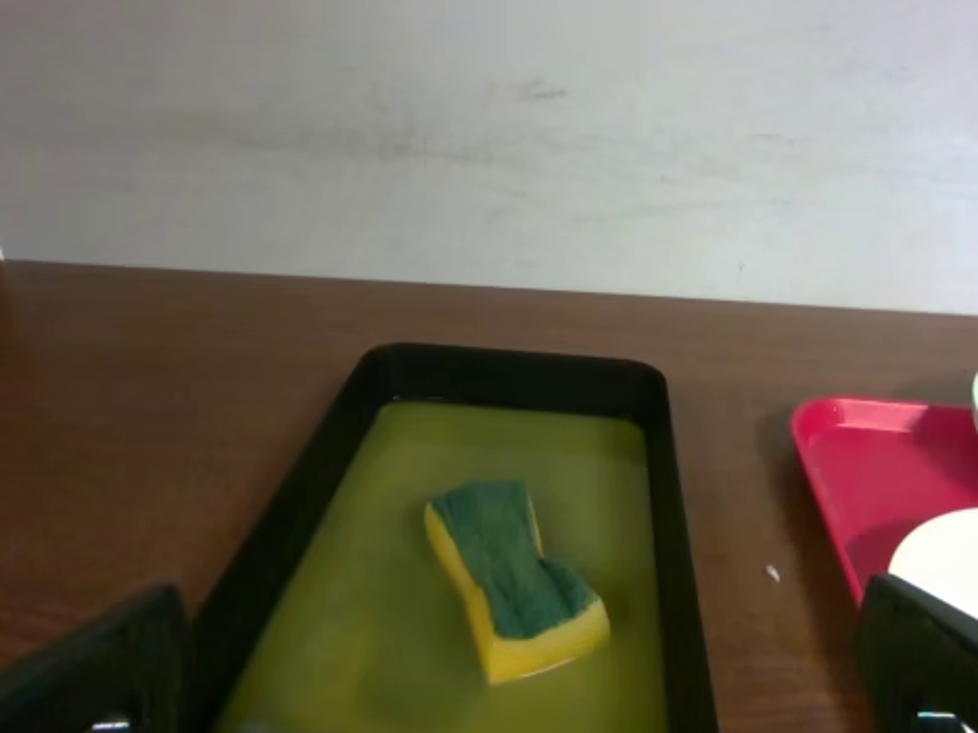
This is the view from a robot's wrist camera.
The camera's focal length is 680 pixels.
<question>The red tray near (899,466), left or right of the fingertips, and how much? [cm]</question>
<answer>22.5 cm right</answer>
<question>Sideways adjustment for the sponge near (533,604)? [cm]</question>
<answer>0.2 cm right</answer>
<question>what is distance of the red tray near (899,466) to the camera
[cm]</question>
<answer>41.0 cm</answer>
<question>Give me the depth of the sponge near (533,604). [cm]</question>
<answer>27.5 cm</answer>
